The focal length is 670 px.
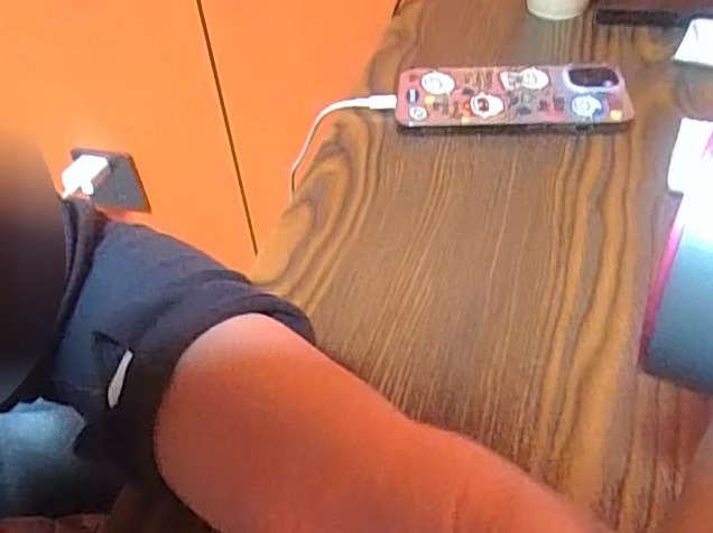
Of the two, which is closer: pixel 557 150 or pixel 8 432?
pixel 557 150

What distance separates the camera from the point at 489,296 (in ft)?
1.040

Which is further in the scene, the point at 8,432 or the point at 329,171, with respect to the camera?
the point at 8,432

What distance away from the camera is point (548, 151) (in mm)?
390

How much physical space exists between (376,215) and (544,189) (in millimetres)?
93

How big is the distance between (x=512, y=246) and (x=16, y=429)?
1.438 ft

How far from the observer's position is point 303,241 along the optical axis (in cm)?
35.4

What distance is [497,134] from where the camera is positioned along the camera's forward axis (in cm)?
40.6

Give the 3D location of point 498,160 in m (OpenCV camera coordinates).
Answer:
(0.082, -0.061, 0.390)

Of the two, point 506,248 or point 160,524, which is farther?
point 506,248

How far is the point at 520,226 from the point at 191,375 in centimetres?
20.6

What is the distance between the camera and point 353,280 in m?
0.329

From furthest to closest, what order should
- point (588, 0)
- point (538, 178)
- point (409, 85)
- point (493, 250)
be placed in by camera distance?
point (588, 0) → point (409, 85) → point (538, 178) → point (493, 250)

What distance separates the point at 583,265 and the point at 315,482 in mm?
214

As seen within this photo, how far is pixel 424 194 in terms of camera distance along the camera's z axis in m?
0.373

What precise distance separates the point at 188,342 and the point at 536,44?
40.8cm

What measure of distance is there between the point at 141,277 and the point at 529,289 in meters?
0.176

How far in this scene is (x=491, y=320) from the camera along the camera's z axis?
308 mm

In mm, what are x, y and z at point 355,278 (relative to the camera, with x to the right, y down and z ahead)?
(0, 6, 330)

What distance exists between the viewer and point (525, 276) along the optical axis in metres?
0.325

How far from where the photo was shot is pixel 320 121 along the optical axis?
0.451 m

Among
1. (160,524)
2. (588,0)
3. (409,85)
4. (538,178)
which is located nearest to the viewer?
(160,524)

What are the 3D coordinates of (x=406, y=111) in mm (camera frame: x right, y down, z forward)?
(31, -98, 424)
